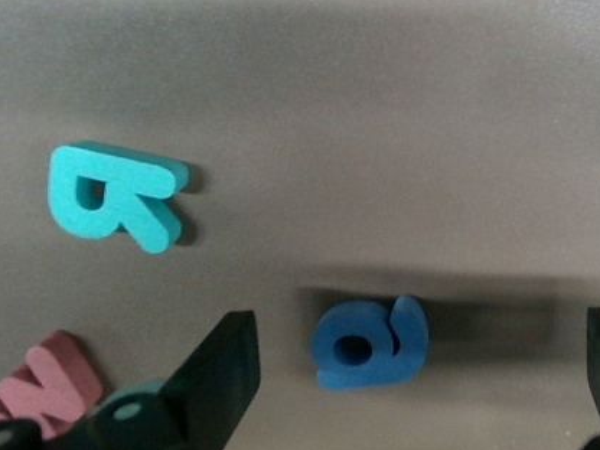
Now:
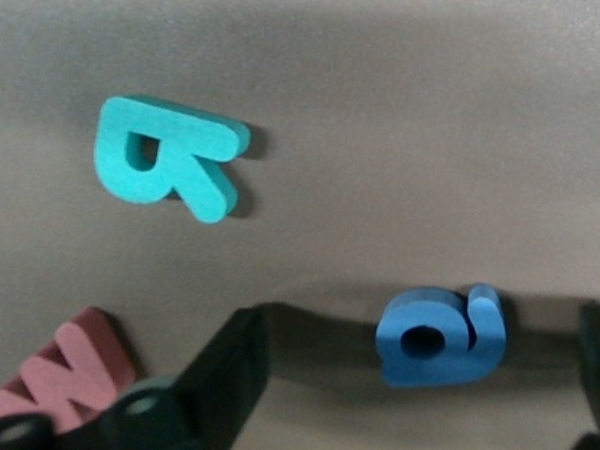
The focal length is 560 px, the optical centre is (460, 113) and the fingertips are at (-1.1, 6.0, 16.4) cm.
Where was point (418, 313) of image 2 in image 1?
[346, 324]
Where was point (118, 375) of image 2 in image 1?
[86, 390]
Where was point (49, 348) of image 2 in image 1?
[22, 369]
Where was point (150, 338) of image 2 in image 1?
[114, 355]
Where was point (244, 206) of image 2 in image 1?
[188, 235]
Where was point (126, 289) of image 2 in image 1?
[88, 313]
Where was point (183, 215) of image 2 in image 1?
[132, 247]
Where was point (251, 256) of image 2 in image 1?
[198, 279]
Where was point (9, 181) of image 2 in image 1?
out of view
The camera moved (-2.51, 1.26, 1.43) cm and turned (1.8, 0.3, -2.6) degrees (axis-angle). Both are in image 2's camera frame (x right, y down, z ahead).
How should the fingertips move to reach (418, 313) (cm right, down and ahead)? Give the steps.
In image 1: (346, 324)
Lens distortion: small
With the camera's turn undone = (346, 324) rotated by (-1.8, -0.3, 2.6) degrees = (332, 339)
Disparity in x = 332 − 418 = -86 px
Pixels from centre = 332 − 460 = -128 px
Depth = (focal length × move right − pixels from centre × move ahead) / disparity = (560 × (-2.51) − (-128) × 1.43) / (-86) = (-1405.6 − (-183.04)) / (-86) = -1222.56 / (-86) = 14.2 cm
Right of the camera = (x − centre x) × depth / focal length = (418 − 460) × 14.2 / 560 = -1.1 cm
Down from the camera = (y − centre y) × depth / focal length = (313 − 113) × 14.2 / 560 = 5.1 cm
Offset = (right, down, depth) − fingertips = (-1.1, 5.1, 14.2) − (-1.1, 6.0, 16.4) = (0.0, -0.9, -2.2) cm
Between the fingers? maybe
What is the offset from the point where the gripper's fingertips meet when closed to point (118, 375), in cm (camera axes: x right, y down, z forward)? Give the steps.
In image 1: (86, 390)
Lens distortion: small
With the camera's turn undone = (86, 390) rotated by (-1.8, -0.3, 2.6) degrees = (63, 396)
Disparity in x = 63 − 118 = -55 px
Pixels from centre = 63 − 460 = -397 px
Depth = (focal length × move right − pixels from centre × move ahead) / disparity = (560 × (-2.51) − (-397) × 1.43) / (-55) = (-1405.6 − (-567.71)) / (-55) = -837.89 / (-55) = 15.2 cm
Right of the camera ≈ -9.4 cm
Down from the camera ≈ 7.3 cm
Offset = (right, down, depth) − fingertips = (-9.4, 7.3, 15.2) − (-1.1, 6.0, 16.4) = (-8.3, 1.3, -1.2) cm
Between the fingers? no
